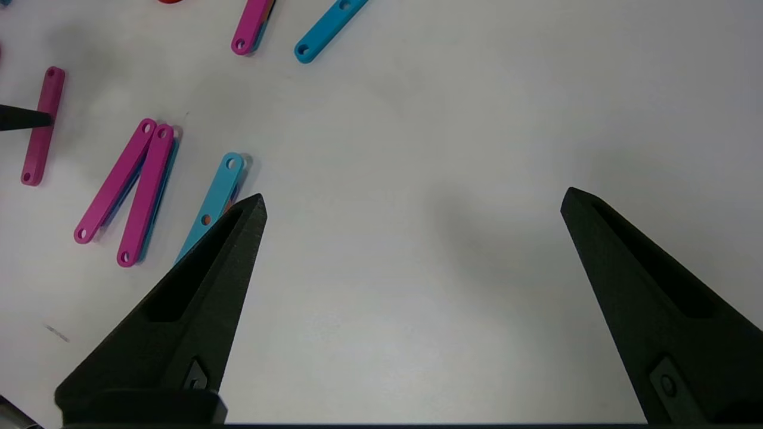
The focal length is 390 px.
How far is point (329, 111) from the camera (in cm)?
31.4
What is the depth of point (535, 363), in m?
0.241
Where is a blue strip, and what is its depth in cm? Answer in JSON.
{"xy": [326, 31], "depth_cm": 31.9}
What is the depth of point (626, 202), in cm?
24.5
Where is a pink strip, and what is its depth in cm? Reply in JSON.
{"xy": [136, 148], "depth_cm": 34.7}
